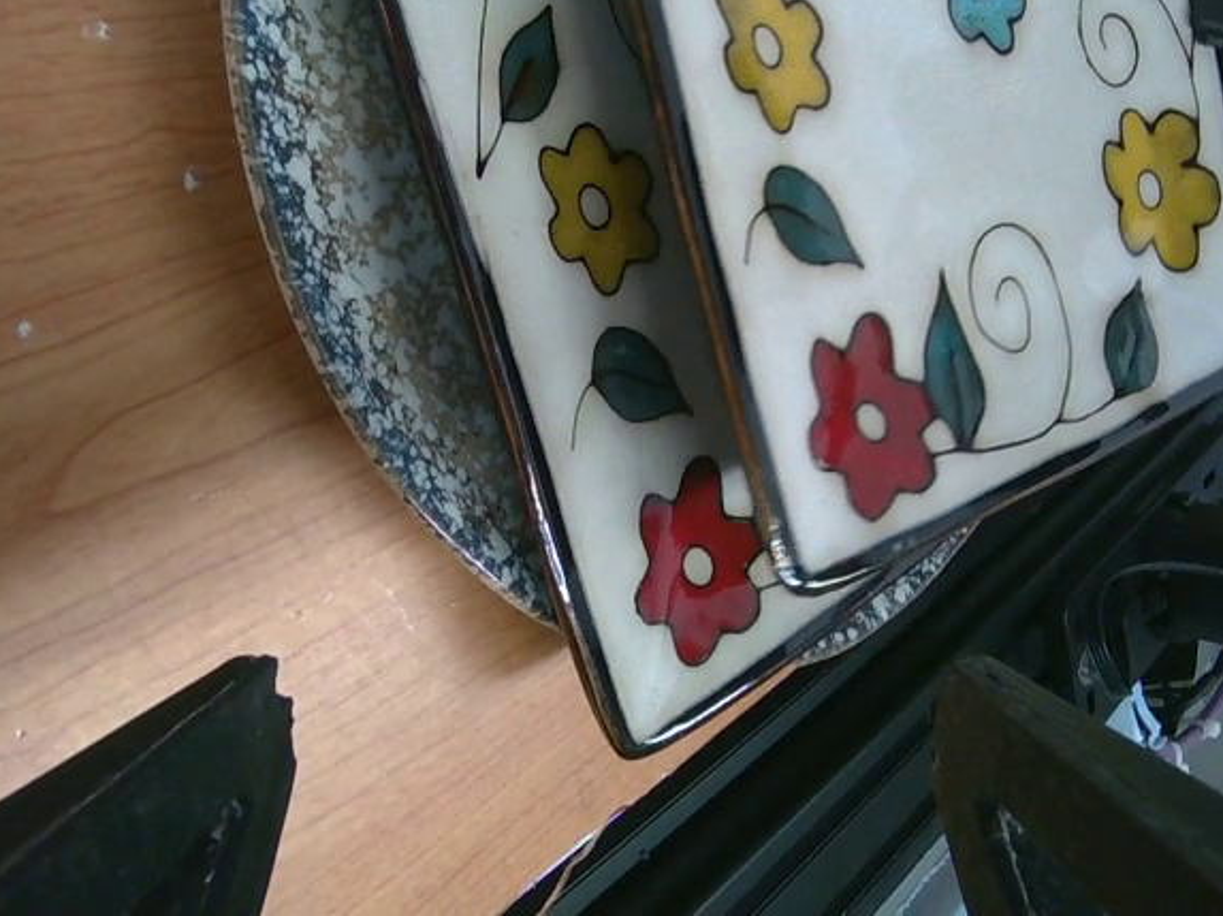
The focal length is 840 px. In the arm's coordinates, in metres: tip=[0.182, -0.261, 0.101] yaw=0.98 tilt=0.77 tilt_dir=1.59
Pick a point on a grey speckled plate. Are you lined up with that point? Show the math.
Grey speckled plate: pixel (331, 152)
Spot straight below the gripper: (333, 574)
Error right in the image ≈ -0.005 m
Error up in the image ≈ 0.080 m
Image right, in the arm's axes = (cos(yaw), sin(yaw)) = (cos(0.98), sin(0.98)) = (0.557, 0.830)
Image up, in the arm's axes = (-sin(yaw), cos(yaw)) = (-0.830, 0.557)
Move = error right * image right + error up * image up = -0.005 * (0.557, 0.830) + 0.080 * (-0.830, 0.557) = (-0.069, 0.040) m
Target = tip + move = (0.182, -0.261) + (-0.069, 0.040) = (0.113, -0.221) m
Distance to move = sqrt((-0.069)^2 + 0.040^2) = 0.080 m
Lined up (within 0.02 m)? 0.080 >= 0.02, so no
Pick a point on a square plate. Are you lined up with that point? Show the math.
Square plate: pixel (957, 167)
Spot straight below the gripper: (333, 574)
Error right in the image ≈ 0.131 m
Error up in the image ≈ 0.089 m
Image right, in the arm's axes = (cos(yaw), sin(yaw)) = (cos(0.98), sin(0.98)) = (0.557, 0.830)
Image up, in the arm's axes = (-sin(yaw), cos(yaw)) = (-0.830, 0.557)
Move = error right * image right + error up * image up = 0.131 * (0.557, 0.830) + 0.089 * (-0.830, 0.557) = (-0.001, 0.158) m
Target = tip + move = (0.182, -0.261) + (-0.001, 0.158) = (0.181, -0.103) m
Distance to move = sqrt((-0.001)^2 + 0.158^2) = 0.158 m
Lined up (within 0.02 m)? 0.158 >= 0.02, so no
